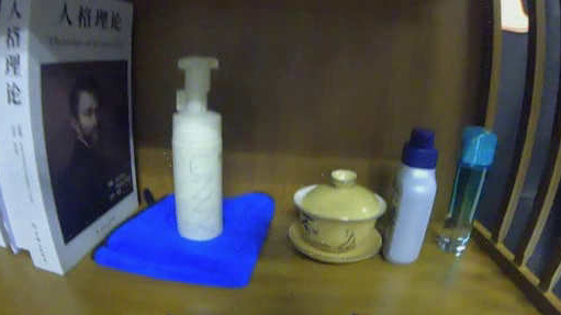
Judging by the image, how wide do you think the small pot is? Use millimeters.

75 mm

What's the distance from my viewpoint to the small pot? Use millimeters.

283 mm

